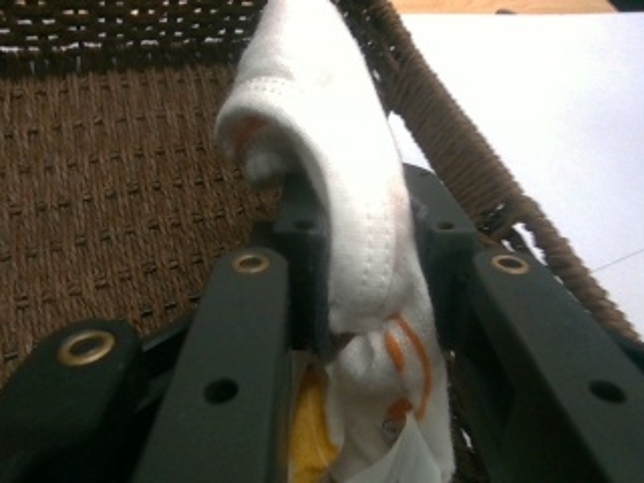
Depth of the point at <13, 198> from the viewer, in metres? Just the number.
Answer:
0.221
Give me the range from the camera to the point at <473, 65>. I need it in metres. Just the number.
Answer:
0.417
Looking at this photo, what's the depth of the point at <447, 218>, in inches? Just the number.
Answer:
3.6
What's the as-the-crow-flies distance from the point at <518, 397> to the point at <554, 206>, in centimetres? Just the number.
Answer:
32.1
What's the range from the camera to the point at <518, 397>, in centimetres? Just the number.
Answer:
6.3
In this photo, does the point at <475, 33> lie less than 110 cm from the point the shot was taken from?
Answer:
Yes.
